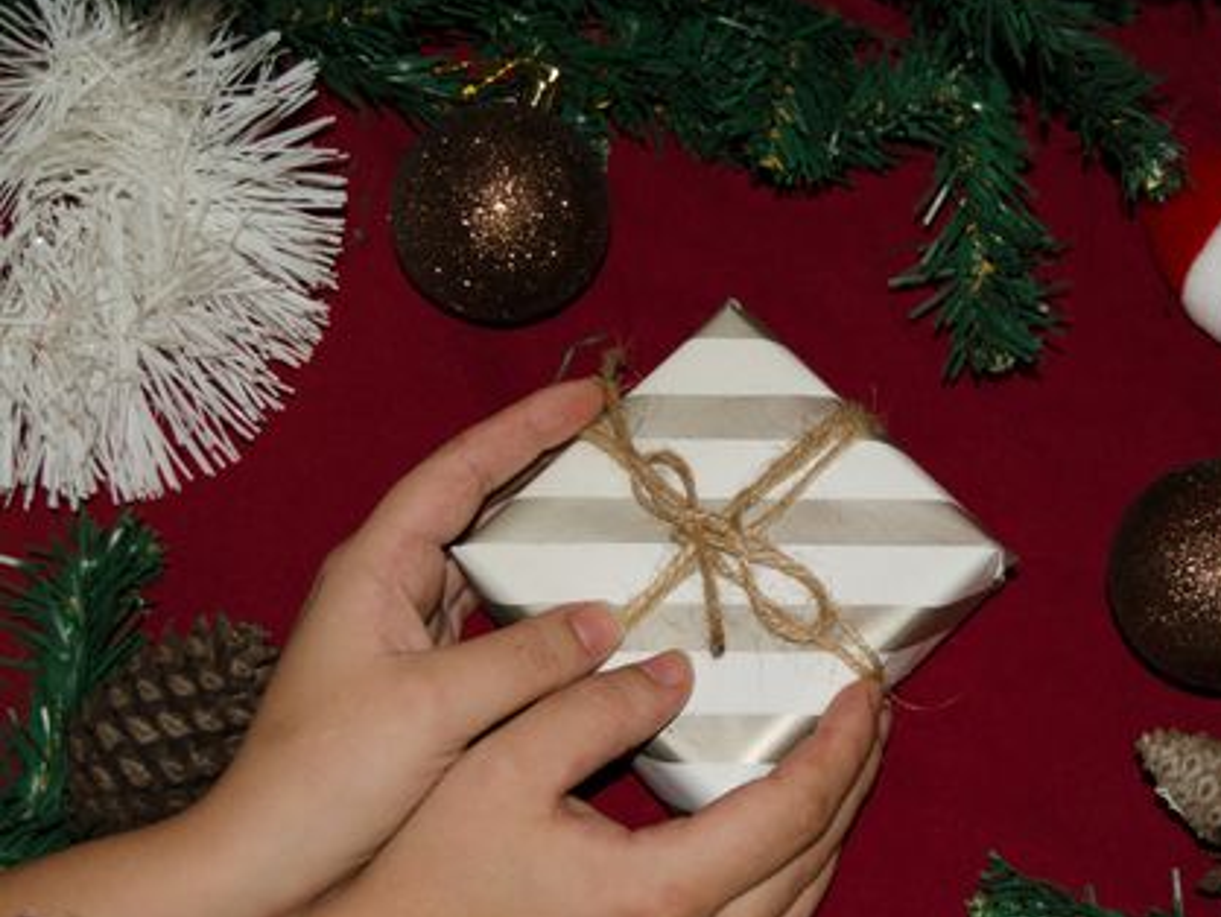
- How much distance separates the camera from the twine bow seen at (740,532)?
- 0.614 meters or so.
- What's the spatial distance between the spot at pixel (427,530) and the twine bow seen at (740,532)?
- Best guess: 0.077 meters.
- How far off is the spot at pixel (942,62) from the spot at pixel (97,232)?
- That's roughly 0.221 meters.
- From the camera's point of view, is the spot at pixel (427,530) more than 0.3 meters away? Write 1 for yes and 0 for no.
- 1
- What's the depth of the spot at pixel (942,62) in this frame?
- 0.636 meters or so.
